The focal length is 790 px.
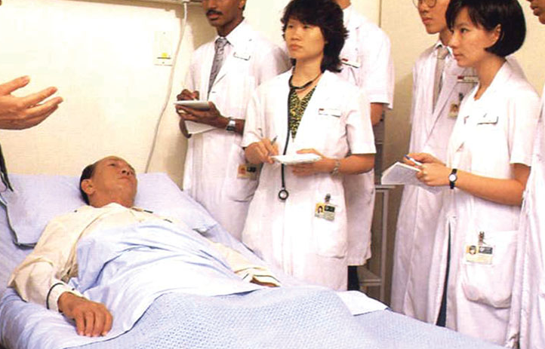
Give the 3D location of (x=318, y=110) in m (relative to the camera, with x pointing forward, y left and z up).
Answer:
(2.82, -0.16, 0.23)

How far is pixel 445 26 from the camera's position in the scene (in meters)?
2.92

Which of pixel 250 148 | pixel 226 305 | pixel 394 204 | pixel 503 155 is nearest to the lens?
pixel 226 305

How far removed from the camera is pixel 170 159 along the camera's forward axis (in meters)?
3.56

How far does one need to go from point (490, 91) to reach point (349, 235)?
37.4 inches

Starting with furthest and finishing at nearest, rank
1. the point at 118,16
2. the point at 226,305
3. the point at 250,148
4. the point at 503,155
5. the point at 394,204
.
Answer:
1. the point at 394,204
2. the point at 118,16
3. the point at 250,148
4. the point at 503,155
5. the point at 226,305

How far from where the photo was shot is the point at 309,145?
2.81m

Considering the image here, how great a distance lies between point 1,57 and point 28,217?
0.76 metres

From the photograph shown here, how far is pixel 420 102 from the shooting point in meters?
3.15

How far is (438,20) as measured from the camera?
293 cm

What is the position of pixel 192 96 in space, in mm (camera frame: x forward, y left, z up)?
(3270, 332, 324)

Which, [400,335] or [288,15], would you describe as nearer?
[400,335]

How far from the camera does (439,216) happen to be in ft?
8.71

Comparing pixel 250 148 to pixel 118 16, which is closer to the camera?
pixel 250 148

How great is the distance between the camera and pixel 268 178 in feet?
9.45

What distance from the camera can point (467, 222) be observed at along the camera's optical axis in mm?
2439

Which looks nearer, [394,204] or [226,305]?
[226,305]

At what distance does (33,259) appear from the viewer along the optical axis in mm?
2268

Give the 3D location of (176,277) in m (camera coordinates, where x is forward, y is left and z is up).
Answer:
(2.00, 0.25, -0.26)

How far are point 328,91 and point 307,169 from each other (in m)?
0.31

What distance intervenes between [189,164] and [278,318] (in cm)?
164

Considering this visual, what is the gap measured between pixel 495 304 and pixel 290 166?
87cm

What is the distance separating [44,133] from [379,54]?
143 cm
